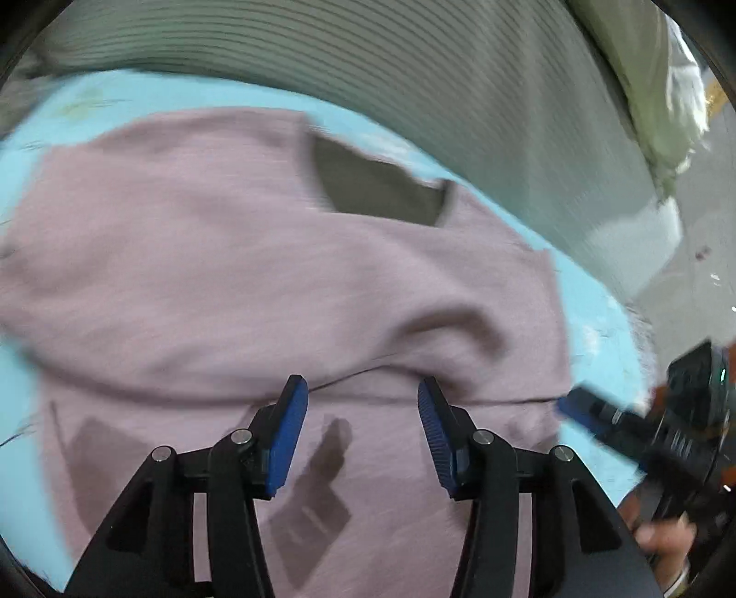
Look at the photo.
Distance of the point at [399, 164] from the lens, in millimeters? Approx. 236 millimeters
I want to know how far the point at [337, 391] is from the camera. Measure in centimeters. Approx. 14.4 centimeters
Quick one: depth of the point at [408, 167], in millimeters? Approx. 241 millimeters
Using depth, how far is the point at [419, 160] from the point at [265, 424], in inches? Approx. 10.6 inches
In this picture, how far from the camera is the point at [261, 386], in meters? Approx. 0.121 meters
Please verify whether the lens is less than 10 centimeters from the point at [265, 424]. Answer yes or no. Yes
